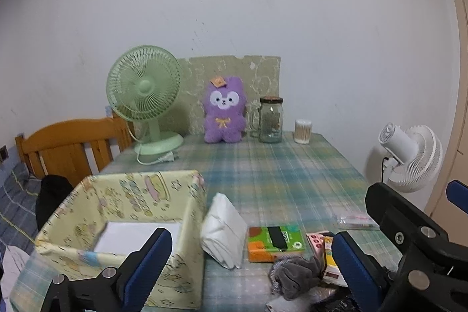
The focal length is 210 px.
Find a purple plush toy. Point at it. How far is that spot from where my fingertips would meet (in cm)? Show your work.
Where the fingertips would meet: at (250, 226), depth ≈ 13.1 cm
Purple plush toy: at (223, 103), depth ≈ 60.5 cm
Ahead = object depth − fingertip depth = 60.5 − 13.1 = 47.4 cm
Right of the fingertips ≈ -8.3 cm
Down from the fingertips ≈ -25.0 cm
Distance = √(ahead² + right² + down²) = √(47.4² + (-8.3)² + (-25.0)²) = 54.2 cm
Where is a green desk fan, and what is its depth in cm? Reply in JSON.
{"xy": [143, 79], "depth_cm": 43.7}
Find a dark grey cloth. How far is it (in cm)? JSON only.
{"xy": [299, 274], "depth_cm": 18.7}
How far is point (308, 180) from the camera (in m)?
0.442
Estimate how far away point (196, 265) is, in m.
0.190
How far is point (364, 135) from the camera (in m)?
0.769
